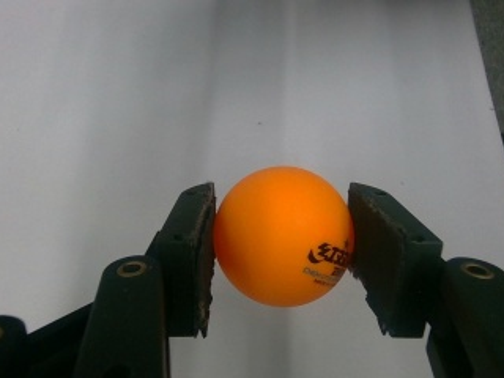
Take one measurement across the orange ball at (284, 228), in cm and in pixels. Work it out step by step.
True size ≈ 3.5 cm
Endpoints: (284, 167), (284, 306)
Apparent size = 306 − 167 = 139 px
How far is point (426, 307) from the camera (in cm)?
7.2
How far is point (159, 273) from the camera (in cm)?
6.5
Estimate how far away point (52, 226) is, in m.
0.17
